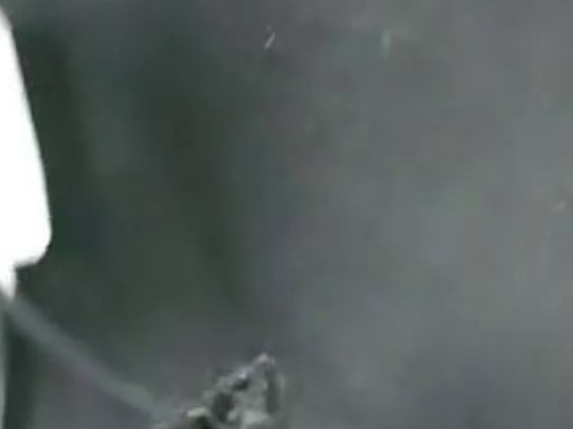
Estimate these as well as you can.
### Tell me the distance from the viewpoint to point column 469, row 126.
about 201mm

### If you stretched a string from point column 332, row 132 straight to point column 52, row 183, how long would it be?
about 60mm

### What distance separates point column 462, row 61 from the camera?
about 202mm

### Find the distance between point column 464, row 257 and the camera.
about 197mm

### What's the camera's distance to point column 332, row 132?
about 196mm

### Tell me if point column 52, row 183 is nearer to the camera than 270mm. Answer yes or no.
yes

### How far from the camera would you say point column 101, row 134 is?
about 190mm

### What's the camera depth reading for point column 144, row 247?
about 189mm

